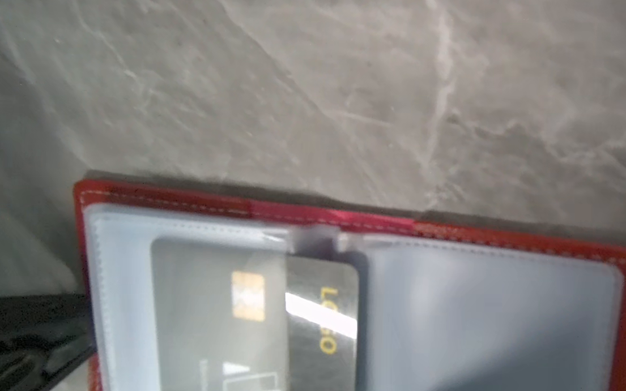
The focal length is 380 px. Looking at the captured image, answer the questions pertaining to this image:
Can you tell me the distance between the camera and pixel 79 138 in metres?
0.133

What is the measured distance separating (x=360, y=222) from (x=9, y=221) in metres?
0.120

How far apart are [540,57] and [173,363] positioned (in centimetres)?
12.0

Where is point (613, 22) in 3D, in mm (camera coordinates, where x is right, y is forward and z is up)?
(58, 64, 32)

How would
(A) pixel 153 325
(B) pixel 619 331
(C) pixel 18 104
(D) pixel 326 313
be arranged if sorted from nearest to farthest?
(B) pixel 619 331 < (D) pixel 326 313 < (A) pixel 153 325 < (C) pixel 18 104

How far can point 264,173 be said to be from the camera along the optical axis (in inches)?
4.15

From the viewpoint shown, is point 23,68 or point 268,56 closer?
point 268,56

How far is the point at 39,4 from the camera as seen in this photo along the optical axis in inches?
5.20

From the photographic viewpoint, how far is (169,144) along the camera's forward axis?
0.119 metres

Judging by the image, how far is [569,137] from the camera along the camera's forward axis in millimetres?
70

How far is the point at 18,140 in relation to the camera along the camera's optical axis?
14.4cm

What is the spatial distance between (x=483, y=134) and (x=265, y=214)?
0.058 meters

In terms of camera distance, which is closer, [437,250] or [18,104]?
[437,250]

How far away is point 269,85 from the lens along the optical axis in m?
0.102

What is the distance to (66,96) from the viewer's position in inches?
5.23

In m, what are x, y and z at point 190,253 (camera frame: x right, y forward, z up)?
(-0.031, 0.113, -0.015)

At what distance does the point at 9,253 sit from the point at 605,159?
0.587 ft

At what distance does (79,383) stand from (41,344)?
0.034 metres

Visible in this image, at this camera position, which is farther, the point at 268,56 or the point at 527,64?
the point at 268,56

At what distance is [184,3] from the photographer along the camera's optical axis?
0.361 feet

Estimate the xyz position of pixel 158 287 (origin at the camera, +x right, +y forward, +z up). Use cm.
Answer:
(-4.0, 11.9, -2.4)

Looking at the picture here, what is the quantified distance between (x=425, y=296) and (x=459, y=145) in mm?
34

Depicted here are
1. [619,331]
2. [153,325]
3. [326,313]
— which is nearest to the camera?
[619,331]
